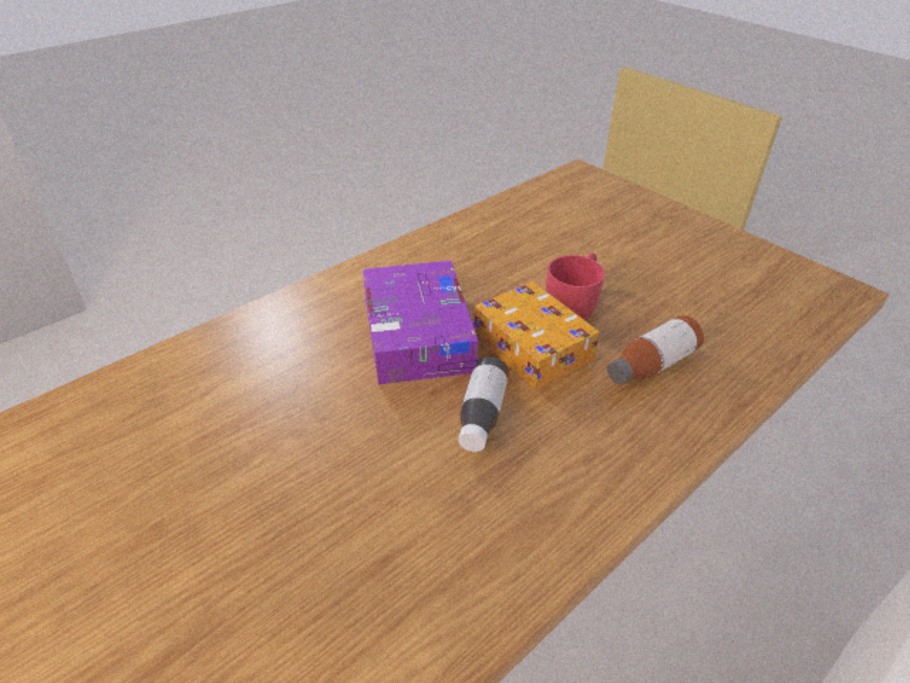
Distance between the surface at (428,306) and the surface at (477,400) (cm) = 17.1
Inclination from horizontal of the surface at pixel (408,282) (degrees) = 0
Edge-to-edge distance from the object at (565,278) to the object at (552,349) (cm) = 1.3
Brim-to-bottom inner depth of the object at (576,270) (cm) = 5.6
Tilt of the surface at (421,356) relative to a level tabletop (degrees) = 90
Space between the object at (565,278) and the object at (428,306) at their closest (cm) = 12.5
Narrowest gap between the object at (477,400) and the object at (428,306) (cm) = 1.2
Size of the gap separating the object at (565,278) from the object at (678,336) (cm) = 9.0
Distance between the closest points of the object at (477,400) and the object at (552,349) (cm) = 2.4
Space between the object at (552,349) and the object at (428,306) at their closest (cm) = 1.2
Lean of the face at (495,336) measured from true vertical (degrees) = 1
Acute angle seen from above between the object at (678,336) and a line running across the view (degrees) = 36
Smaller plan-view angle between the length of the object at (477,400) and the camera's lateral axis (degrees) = 77
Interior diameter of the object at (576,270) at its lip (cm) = 7.4
